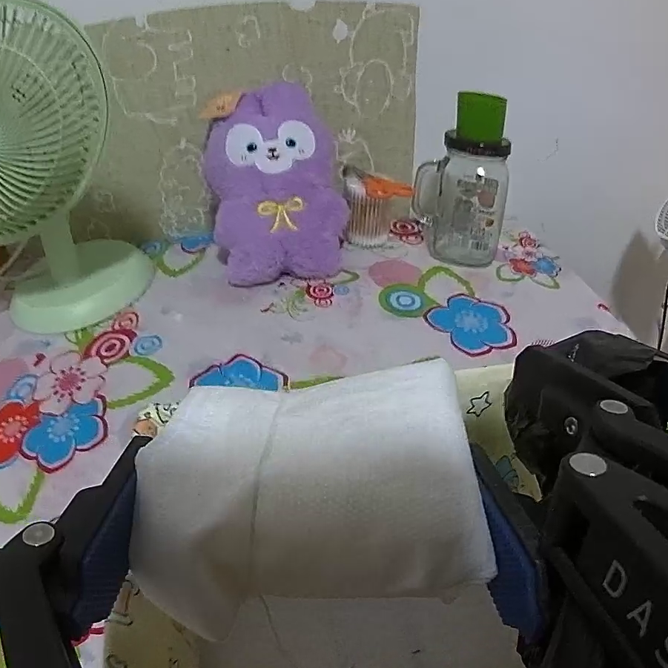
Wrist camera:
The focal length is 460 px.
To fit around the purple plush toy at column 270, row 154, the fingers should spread 4.7 inches.
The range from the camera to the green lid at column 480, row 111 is 15.3 inches.
